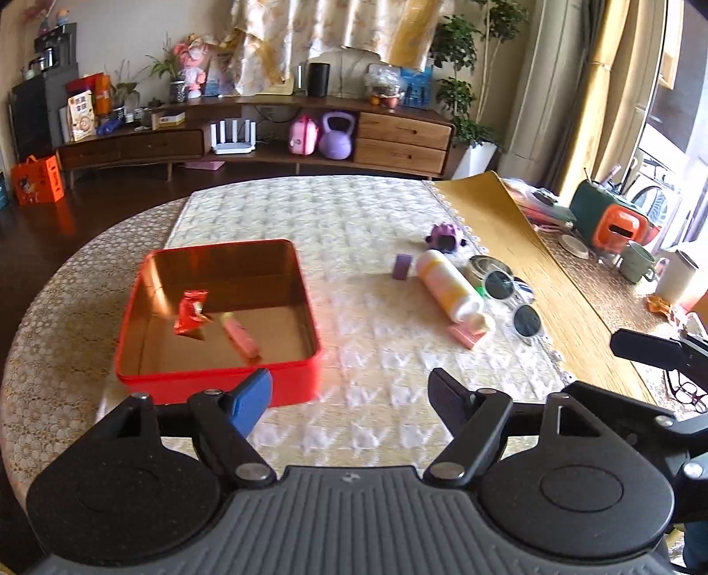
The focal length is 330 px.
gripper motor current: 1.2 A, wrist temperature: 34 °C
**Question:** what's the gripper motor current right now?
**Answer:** the gripper motor current is 1.2 A.

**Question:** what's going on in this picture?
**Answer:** a black robot gripper is reaching over a round table with a lace-like cover, a red tray and some small items on it, in a living room with a wooden cabinet and plants at the back.

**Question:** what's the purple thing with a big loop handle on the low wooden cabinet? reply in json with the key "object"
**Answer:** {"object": "kettlebell"}

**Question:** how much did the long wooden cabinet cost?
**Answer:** i can't tell its price from a photo.

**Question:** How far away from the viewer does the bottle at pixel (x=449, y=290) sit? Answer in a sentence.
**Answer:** The camera is separated from the bottle at pixel (x=449, y=290) by 39.2 cm.

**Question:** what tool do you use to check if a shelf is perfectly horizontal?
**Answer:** a spirit level

